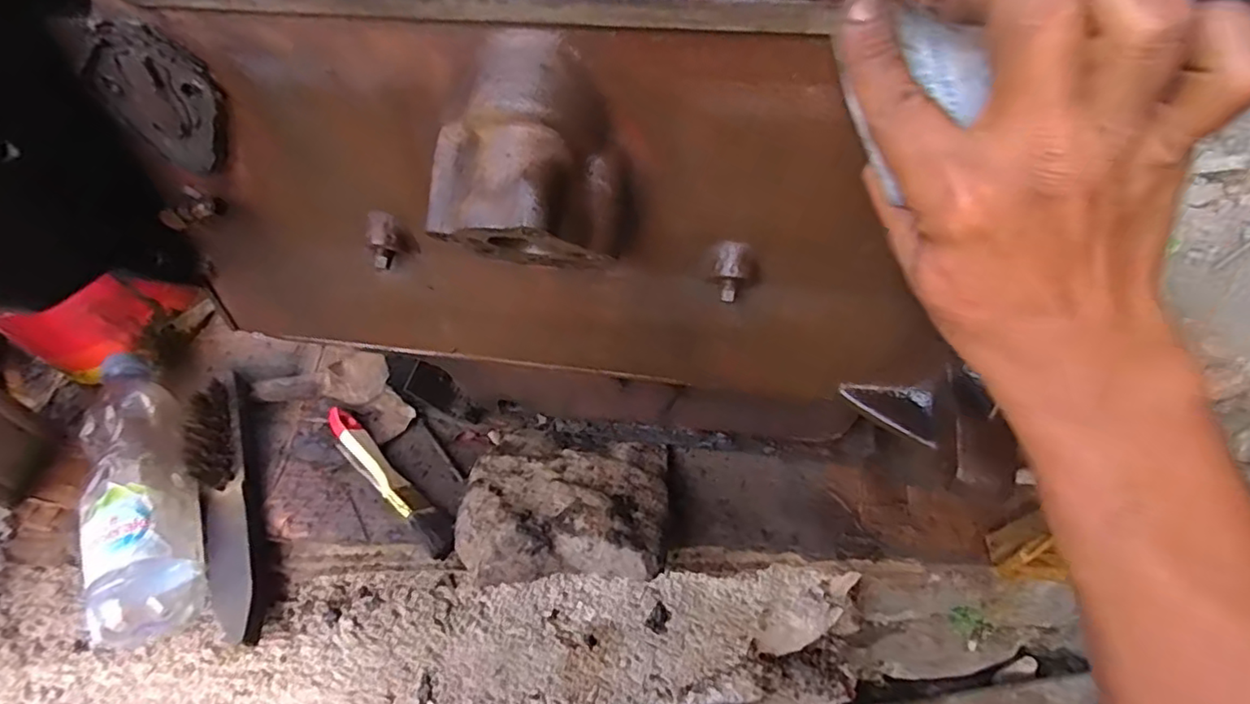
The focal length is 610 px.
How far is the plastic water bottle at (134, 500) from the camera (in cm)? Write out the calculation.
Opposite edges: (128, 352), (147, 642)
Physical size across the line of sight ≈ 22.4 cm
Size in pixels = √((147 − 128)² + (642 − 352)²) = 291 px
Distance from the camera = focal length × physical size / size in pixels = 610 × 22.4 / 291 = 47.0 cm
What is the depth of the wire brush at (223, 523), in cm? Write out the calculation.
Opposite edges: (210, 381), (232, 644)
Physical size across the line of sight ≈ 20.5 cm
Size in pixels = √((232 − 210)² + (644 − 381)²) = 264 px
Distance from the camera = focal length × physical size / size in pixels = 610 × 20.5 / 264 = 47.4 cm
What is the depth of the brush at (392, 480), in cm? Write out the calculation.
Opposite edges: (329, 408), (453, 548)
Physical size across the line of sight ≈ 14.7 cm
Size in pixels = √((453 − 329)² + (548 − 408)²) = 187 px
Distance from the camera = focal length × physical size / size in pixels = 610 × 14.7 / 187 = 48.0 cm
